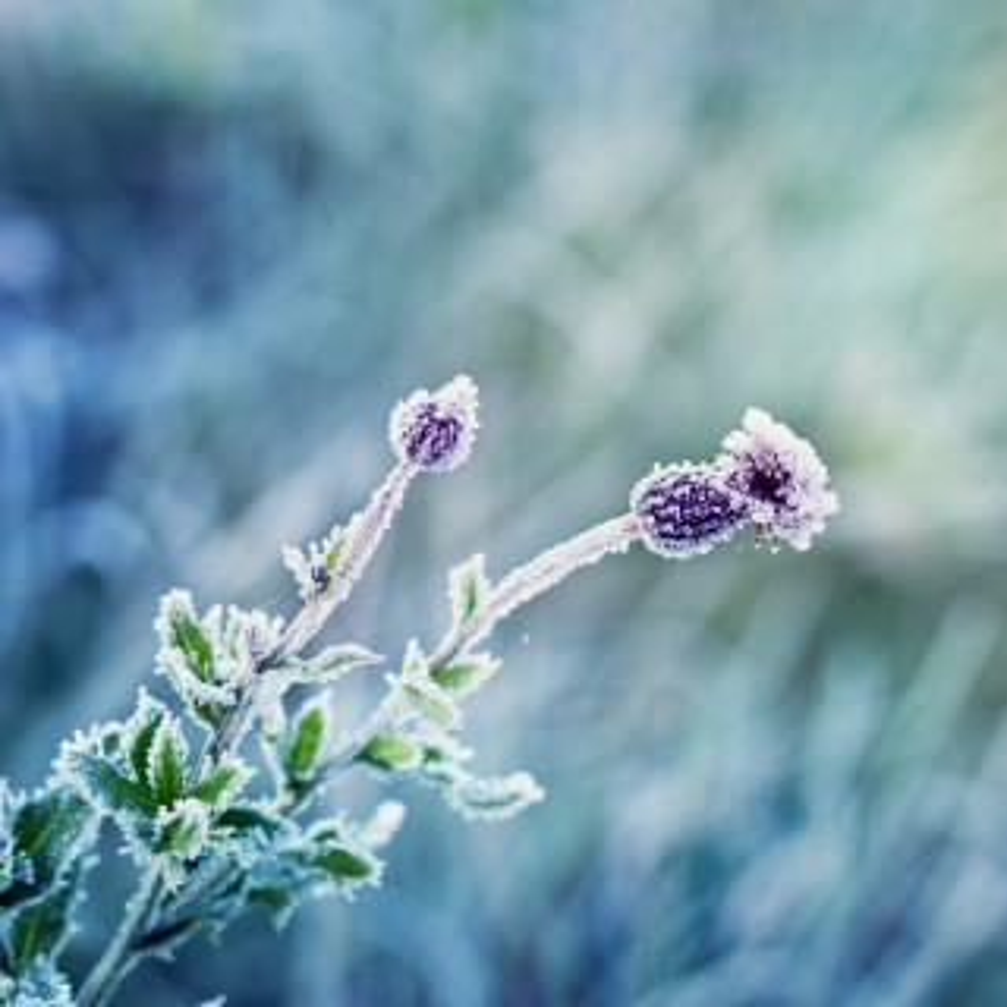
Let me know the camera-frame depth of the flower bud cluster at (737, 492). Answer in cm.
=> 23.7 centimeters
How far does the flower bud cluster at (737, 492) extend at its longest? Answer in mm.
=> 19 millimeters
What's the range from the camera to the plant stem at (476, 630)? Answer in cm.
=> 23.4 centimeters
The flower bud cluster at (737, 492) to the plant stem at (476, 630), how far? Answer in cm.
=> 2.9 centimeters
